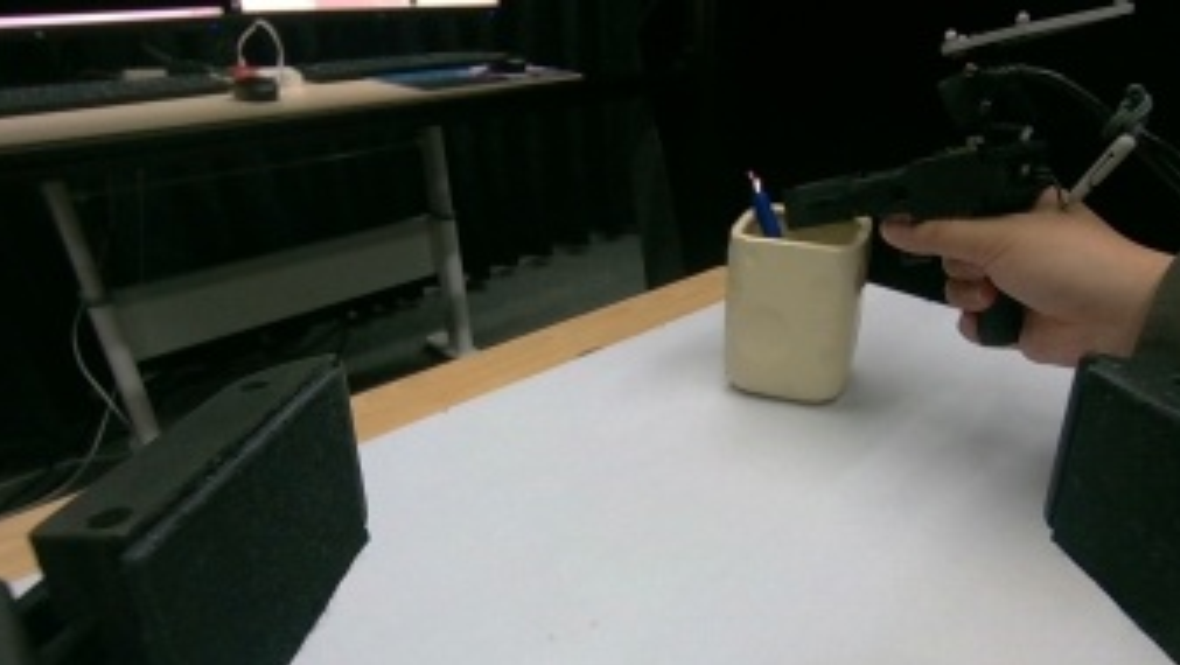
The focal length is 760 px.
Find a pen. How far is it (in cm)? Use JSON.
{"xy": [768, 218], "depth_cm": 48.2}
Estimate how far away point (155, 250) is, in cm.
171.5
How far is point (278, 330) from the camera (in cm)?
201.0
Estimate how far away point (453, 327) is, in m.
1.891
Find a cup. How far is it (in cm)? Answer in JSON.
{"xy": [796, 271], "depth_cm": 44.8}
